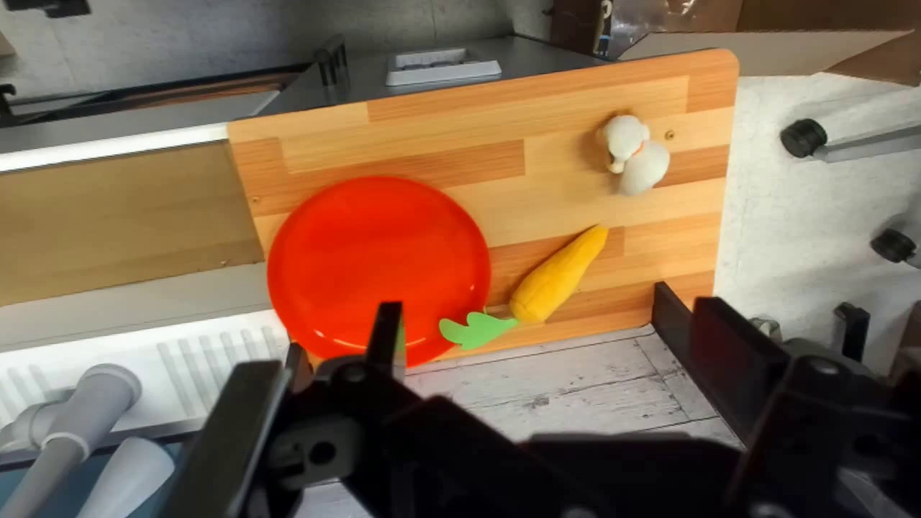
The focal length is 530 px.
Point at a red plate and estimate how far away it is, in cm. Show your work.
Pixel: (374, 244)
Edge pixels: (267, 262), (491, 276)
Size in the image = √((491 - 267)² + (276 - 262)²) = 224 px
Real size ≈ 19.0 cm
Depth = focal length × real size / size in the image = 530 × 19.0 / 224 = 45.0 cm
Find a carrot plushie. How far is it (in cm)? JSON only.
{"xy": [557, 277], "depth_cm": 45.6}
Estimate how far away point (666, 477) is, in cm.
8.3
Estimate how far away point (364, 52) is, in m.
0.921
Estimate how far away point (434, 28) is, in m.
0.917
